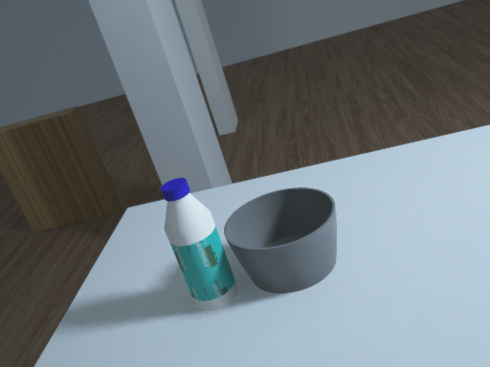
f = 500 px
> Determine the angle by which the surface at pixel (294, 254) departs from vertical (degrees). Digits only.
8
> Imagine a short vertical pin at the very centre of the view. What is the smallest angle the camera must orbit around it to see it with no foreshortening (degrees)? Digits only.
24
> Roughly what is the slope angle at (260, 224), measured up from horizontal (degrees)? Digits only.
79
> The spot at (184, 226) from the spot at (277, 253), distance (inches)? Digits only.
4.2
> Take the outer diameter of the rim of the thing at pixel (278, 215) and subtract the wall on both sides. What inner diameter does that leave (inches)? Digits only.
5.1
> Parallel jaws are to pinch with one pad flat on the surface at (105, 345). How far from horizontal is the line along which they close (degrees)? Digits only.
90
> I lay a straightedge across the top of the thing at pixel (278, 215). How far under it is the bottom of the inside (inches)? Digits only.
2.5
